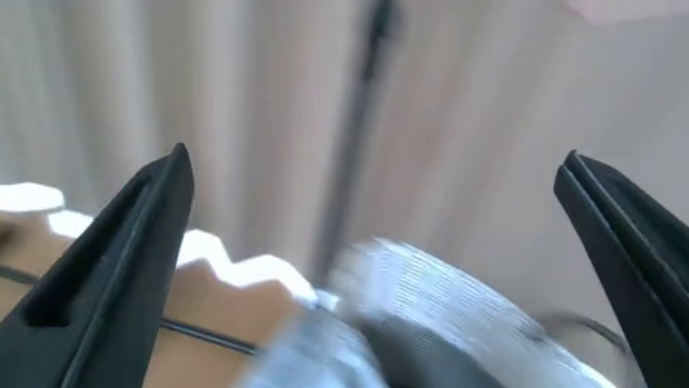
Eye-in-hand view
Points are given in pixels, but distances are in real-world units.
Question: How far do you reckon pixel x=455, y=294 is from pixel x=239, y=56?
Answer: 50.0 cm.

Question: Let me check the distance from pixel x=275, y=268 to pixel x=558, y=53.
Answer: 70.7 cm.

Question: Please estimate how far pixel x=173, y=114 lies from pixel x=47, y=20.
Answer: 24.3 cm.

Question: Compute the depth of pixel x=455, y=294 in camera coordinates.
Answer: 70.9 cm.

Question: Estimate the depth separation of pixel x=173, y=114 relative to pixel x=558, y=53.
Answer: 16.3 cm.

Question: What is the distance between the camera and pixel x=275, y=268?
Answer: 111.3 cm.

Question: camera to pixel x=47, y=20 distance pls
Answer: 80.4 cm.

